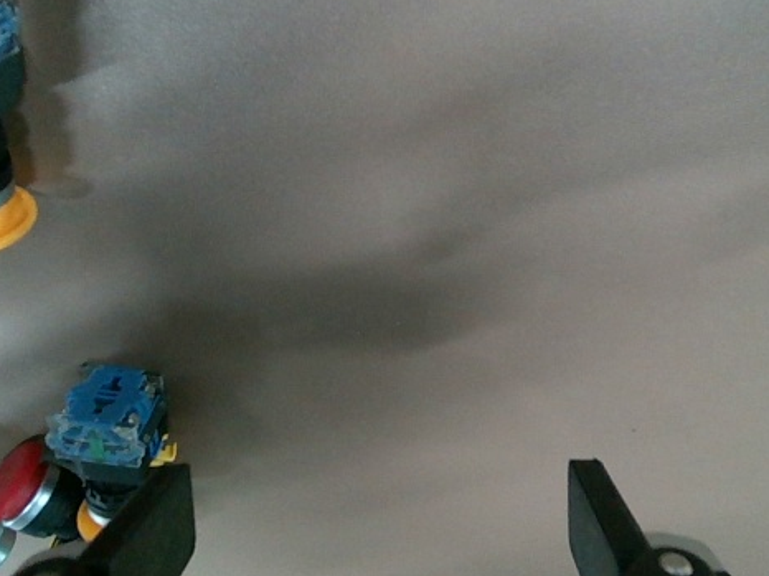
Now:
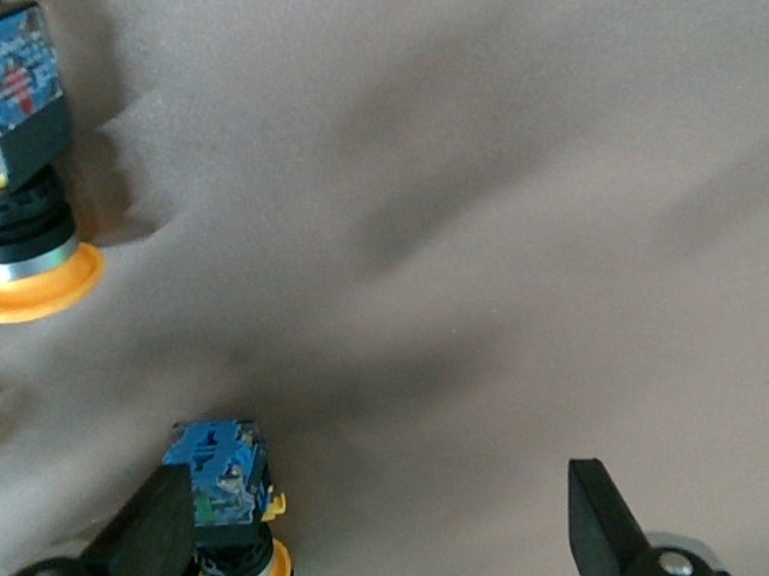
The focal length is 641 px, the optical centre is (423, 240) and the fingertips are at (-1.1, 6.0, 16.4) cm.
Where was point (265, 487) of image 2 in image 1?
[160, 435]
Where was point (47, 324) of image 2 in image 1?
out of view
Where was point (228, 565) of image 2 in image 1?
[111, 499]
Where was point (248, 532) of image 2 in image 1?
[134, 474]
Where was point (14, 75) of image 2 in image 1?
out of view
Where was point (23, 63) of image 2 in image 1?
out of view
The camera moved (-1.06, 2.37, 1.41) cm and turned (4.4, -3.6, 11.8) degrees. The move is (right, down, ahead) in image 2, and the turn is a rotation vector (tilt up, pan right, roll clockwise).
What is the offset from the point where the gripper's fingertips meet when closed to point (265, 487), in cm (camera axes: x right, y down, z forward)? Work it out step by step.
Same point in image 1: (160, 435)
Lens distortion: small
Without the rotation = (160, 435) rotated by (-4.4, 3.6, -11.8) degrees = (249, 532)
Disparity in y = 532 - 487 = 45 px
Pixels from centre = 532 - 240 = 292 px
Depth = (focal length * move down - pixels from centre * move ahead) / disparity = (641 * 2.37 - 292 * 1.41) / 45 = (1519.17 - 411.72) / 45 = 1107.45 / 45 = 24.6 cm
Right of the camera = (x - centre x) * depth / focal length = (265 - 423) * 24.6 / 641 = -6.1 cm
Down from the camera = (y - centre y) * depth / focal length = (487 - 240) * 24.6 / 641 = 9.5 cm
Offset = (right, down, depth) - fingertips = (-6.1, 9.5, 24.6) - (-1.1, 6.0, 16.4) = (-5.0, 3.5, 8.2) cm
Would closing now pinch that exact spot? no
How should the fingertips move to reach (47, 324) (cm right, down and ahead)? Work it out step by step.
Same point in image 1: out of view, so can't triangulate
Depth by eye: about 21.7 cm
Right of the camera: about -12.9 cm
Down from the camera: about 2.9 cm
Offset = (right, down, depth) - fingertips = (-12.9, 2.9, 21.7) - (-1.1, 6.0, 16.4) = (-11.8, -3.1, 5.3) cm
Would closing now pinch that exact spot? no
